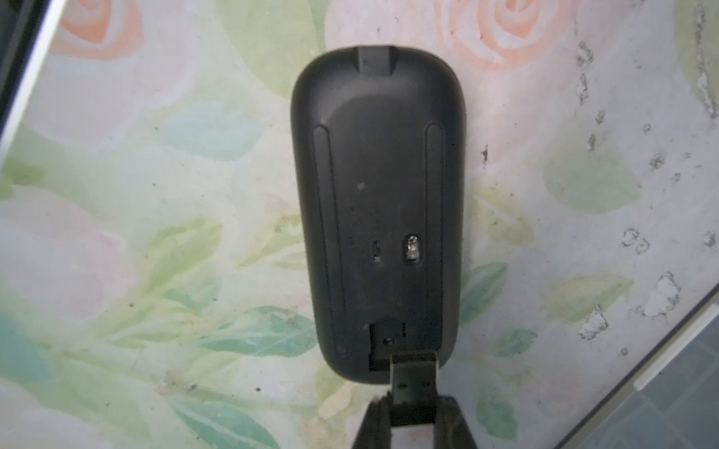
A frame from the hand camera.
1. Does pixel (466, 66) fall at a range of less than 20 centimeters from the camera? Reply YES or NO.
YES.
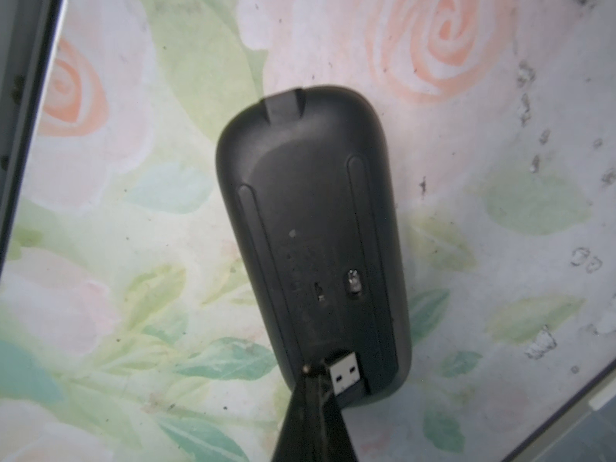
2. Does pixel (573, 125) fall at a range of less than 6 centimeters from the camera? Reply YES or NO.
NO.
